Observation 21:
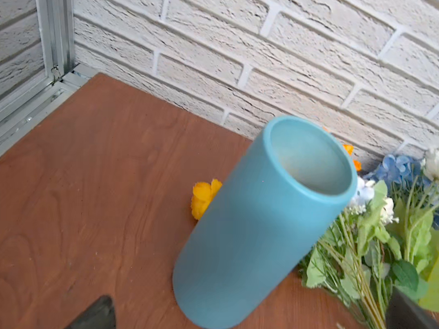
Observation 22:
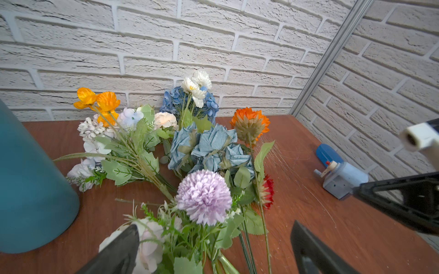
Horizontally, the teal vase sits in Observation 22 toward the left.
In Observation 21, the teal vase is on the right.
